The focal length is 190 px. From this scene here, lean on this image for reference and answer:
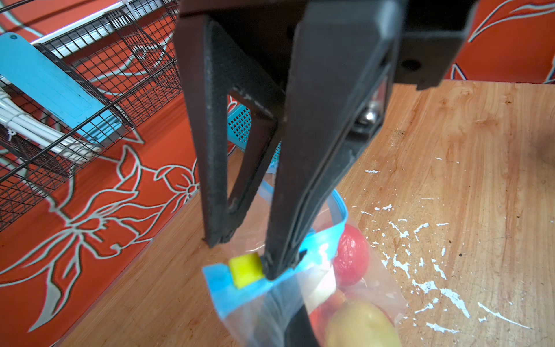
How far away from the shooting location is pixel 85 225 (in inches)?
16.80

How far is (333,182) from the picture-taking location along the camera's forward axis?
81 millimetres

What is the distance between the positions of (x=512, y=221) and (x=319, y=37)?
0.484 metres

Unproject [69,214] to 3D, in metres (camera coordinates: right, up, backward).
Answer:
(-0.440, -0.092, -0.401)

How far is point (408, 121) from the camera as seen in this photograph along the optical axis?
518mm

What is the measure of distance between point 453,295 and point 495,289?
0.056 metres

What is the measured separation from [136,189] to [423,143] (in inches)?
27.92

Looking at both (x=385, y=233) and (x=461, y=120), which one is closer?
(x=385, y=233)

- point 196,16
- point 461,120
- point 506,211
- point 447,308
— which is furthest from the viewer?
point 461,120

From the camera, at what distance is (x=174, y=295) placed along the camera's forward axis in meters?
0.411

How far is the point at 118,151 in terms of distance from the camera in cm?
43.6

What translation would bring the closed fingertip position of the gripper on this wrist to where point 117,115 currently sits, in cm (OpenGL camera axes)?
(-24.9, 12.4, -19.9)

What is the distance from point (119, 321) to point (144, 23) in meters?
0.584

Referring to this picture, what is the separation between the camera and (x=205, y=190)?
0.071 metres

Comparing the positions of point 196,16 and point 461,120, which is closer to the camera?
point 196,16

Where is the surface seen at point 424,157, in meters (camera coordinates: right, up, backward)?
(0.323, 0.019, -0.442)

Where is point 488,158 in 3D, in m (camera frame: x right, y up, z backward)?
(0.425, 0.016, -0.399)

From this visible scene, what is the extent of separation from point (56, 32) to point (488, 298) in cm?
75.3

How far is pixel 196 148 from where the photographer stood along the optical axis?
0.070 metres

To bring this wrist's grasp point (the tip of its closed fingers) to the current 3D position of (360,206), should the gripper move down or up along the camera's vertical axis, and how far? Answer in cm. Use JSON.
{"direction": "down", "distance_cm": 2.9}

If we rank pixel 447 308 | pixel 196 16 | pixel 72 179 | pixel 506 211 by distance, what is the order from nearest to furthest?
pixel 196 16, pixel 447 308, pixel 506 211, pixel 72 179

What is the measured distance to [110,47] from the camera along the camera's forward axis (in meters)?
0.368

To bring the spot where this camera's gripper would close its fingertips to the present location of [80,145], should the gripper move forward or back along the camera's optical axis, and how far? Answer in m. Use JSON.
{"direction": "forward", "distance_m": 0.181}

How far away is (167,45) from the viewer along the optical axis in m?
0.446

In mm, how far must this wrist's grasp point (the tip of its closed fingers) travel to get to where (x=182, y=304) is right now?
423

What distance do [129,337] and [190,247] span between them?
0.179m

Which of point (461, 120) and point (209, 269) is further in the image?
point (461, 120)
